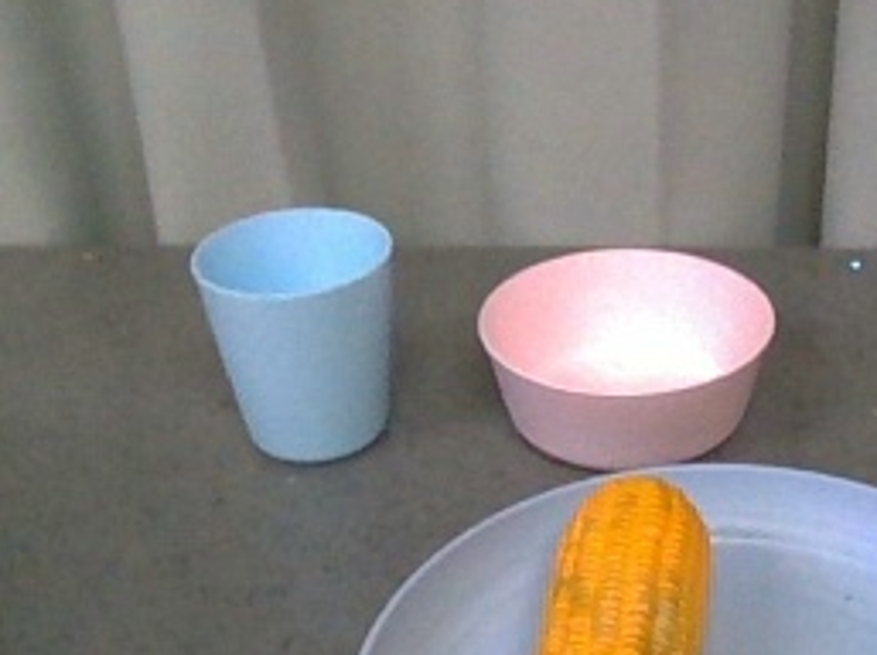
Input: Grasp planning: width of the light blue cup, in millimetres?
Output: About 66 mm.
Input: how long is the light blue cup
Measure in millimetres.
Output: About 105 mm.
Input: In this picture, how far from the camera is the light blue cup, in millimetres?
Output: About 502 mm.
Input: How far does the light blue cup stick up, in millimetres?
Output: About 82 mm.
